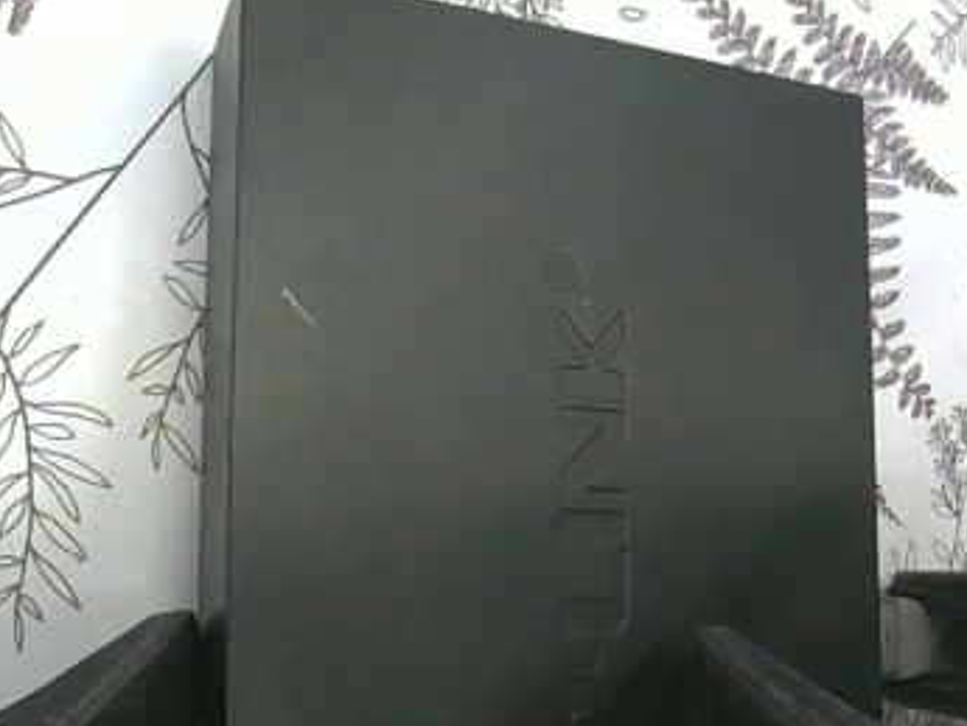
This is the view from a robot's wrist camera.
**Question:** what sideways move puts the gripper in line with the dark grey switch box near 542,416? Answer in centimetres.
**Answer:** 1.2 cm right

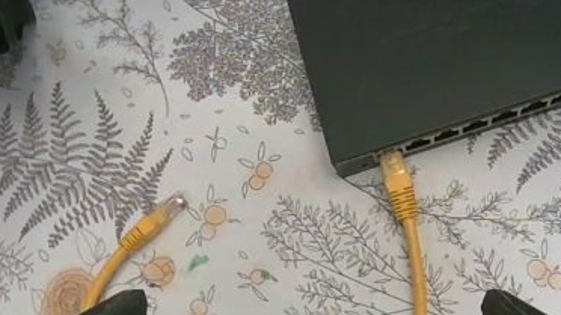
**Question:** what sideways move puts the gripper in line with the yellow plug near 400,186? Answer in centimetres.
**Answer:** 4.1 cm right

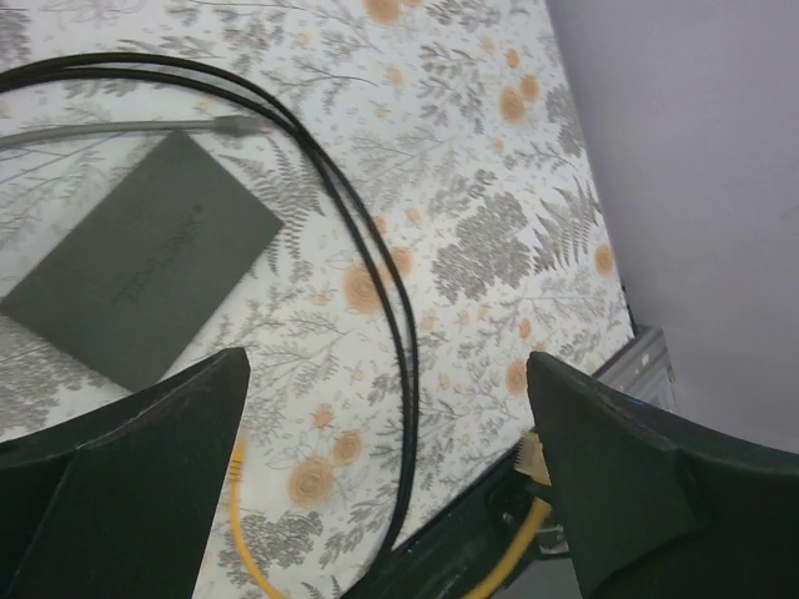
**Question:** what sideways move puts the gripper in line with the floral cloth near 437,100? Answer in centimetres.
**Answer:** 4.6 cm right

